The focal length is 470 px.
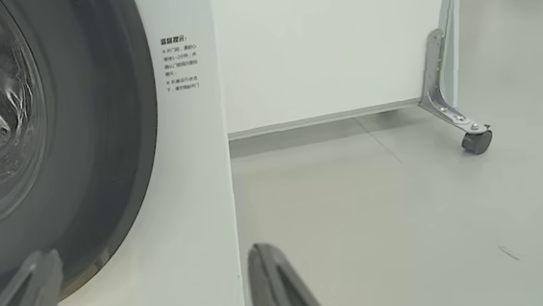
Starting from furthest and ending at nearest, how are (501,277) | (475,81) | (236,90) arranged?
(475,81) > (236,90) > (501,277)

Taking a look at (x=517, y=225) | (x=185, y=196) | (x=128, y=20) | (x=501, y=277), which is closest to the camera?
(x=128, y=20)

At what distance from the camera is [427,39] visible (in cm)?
121.8

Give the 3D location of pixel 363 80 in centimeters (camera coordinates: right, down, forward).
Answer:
(20.6, -16.5, 121.2)

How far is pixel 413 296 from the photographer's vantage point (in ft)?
2.546

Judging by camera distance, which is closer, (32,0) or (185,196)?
(32,0)

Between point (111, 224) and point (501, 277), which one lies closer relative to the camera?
point (111, 224)

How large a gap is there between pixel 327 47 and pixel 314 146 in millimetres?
238

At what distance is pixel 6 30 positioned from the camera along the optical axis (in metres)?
0.366

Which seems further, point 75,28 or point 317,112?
point 317,112

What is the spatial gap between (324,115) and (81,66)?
0.898 m

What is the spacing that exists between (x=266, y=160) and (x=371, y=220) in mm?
333

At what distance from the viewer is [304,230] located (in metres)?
0.939

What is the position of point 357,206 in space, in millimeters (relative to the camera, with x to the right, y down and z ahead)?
(164, 108, 1004)

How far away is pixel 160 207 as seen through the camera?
46.4cm

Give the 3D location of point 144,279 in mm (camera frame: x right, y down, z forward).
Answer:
(-135, 138, 501)

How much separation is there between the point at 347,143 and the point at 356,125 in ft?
0.340

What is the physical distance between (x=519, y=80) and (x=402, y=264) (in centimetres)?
86.4

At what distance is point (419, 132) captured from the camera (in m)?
1.272

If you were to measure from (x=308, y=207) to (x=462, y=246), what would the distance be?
27.7 centimetres

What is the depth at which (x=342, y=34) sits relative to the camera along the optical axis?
45.06 inches

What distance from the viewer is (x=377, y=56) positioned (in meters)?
1.196

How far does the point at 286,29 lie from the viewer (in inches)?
43.25
